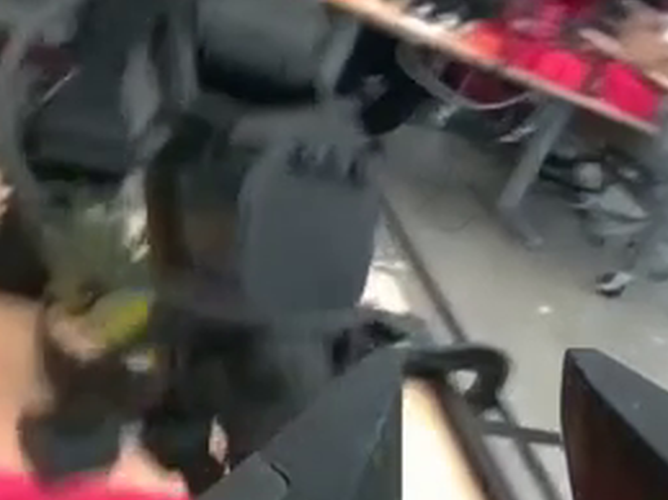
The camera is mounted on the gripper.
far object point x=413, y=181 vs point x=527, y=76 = point x=413, y=181
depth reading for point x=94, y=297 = 1.8 feet
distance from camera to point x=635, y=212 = 15.4 feet
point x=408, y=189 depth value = 13.1 feet
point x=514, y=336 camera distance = 10.1 feet
